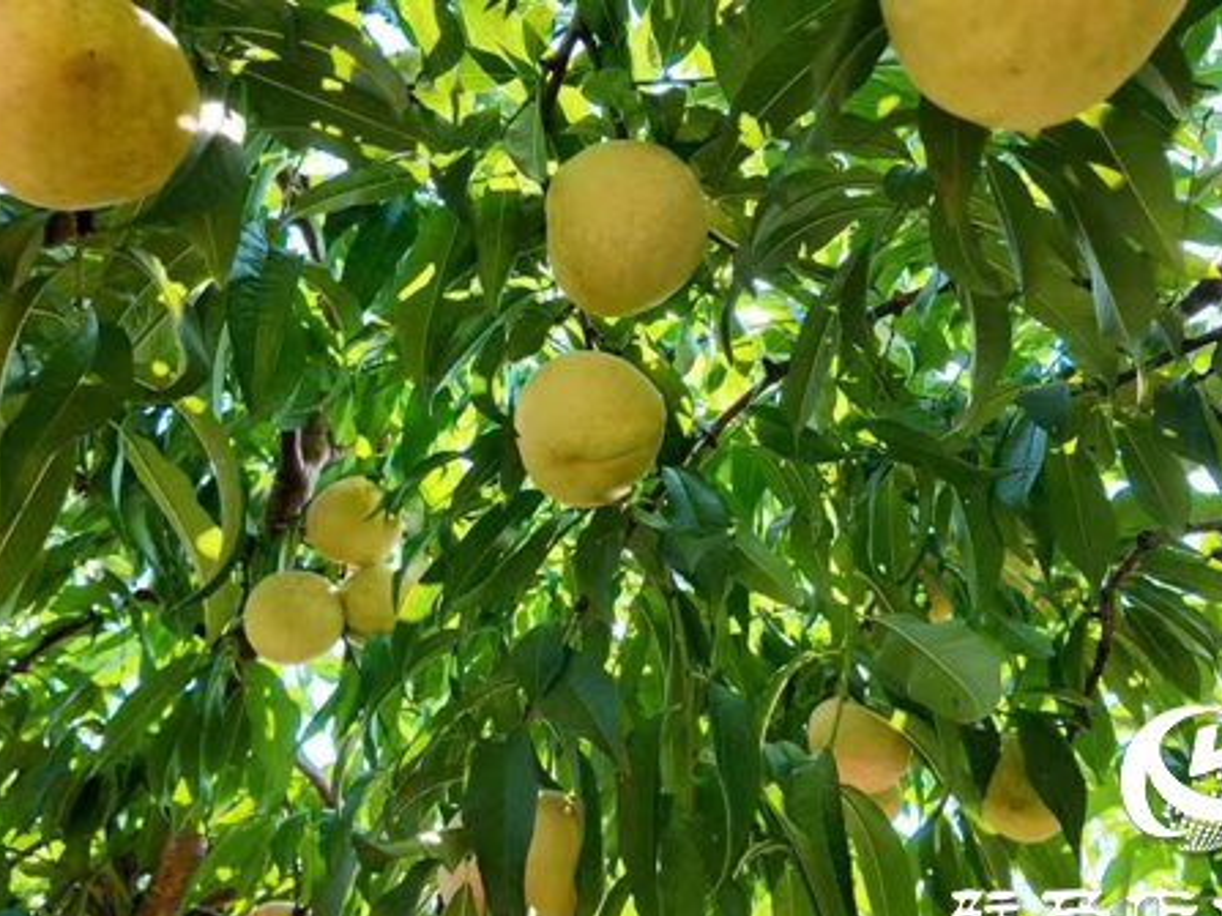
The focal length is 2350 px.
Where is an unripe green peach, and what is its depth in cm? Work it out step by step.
Pixel: (624, 228)
Edge pixels: (605, 315), (643, 146)
Span in pixels = sqrt((643 - 605)^2 + (315 - 146)^2) = 173 px
Real span: about 7.4 cm
Distance from the camera = focal length * real span / span in pixels = 2350 * 7.4 / 173 = 100.5 cm
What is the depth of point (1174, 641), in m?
1.359
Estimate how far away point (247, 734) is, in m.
1.573
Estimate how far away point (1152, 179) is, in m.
0.866
